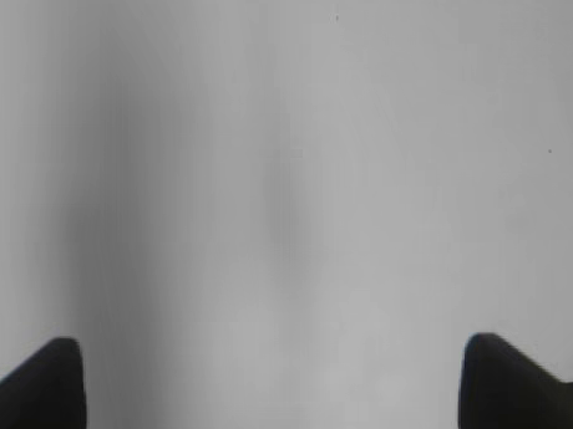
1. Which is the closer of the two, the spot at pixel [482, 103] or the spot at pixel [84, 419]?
the spot at pixel [84, 419]
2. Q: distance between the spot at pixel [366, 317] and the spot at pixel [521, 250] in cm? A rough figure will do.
about 9 cm
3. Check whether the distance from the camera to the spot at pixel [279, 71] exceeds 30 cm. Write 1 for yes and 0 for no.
1
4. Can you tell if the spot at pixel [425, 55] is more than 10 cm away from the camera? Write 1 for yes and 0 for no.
1
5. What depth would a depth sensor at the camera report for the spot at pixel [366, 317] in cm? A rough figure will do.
about 34 cm
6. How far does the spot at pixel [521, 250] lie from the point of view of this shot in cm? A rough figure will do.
about 34 cm
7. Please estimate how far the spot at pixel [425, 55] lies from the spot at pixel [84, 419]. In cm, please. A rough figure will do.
about 29 cm
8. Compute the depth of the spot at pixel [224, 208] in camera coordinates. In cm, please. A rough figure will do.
about 35 cm
